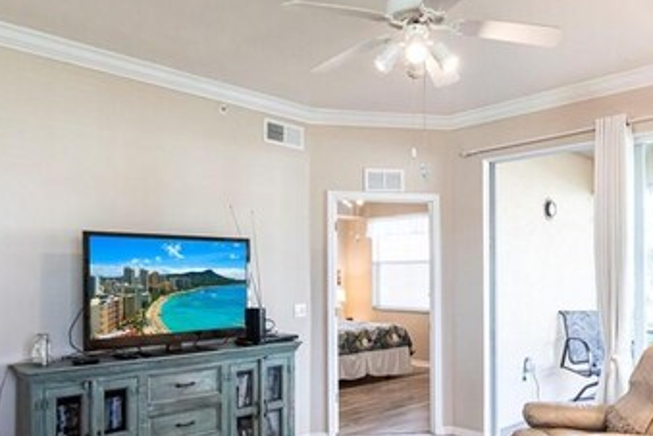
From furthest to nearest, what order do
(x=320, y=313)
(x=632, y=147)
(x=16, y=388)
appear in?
(x=320, y=313)
(x=632, y=147)
(x=16, y=388)

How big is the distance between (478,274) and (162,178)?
268 centimetres

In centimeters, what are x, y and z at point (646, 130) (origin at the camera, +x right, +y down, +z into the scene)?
(225, -61, 374)

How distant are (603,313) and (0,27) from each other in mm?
4250

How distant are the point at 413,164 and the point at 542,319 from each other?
81.7 inches

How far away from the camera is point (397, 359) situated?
7.20m

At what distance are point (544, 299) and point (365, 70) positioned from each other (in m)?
3.05

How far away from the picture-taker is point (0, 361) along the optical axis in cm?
328

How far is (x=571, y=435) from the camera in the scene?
9.44 feet

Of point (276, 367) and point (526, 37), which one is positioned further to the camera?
point (276, 367)

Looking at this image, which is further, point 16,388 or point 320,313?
point 320,313

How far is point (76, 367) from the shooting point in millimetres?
3106

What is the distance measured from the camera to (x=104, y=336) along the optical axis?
341 centimetres

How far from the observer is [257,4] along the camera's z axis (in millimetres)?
3023

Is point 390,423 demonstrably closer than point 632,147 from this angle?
No

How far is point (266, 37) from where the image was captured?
3.42m

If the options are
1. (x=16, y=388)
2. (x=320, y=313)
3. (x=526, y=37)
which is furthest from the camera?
(x=320, y=313)

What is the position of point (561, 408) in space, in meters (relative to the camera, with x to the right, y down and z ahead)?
(1.43, 1.15, 3.12)

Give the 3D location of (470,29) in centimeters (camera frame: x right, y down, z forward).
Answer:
(65, -83, 248)

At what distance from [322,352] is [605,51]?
10.3 ft

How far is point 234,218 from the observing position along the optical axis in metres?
4.34

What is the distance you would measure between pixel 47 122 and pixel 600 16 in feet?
10.8

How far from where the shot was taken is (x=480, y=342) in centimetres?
462
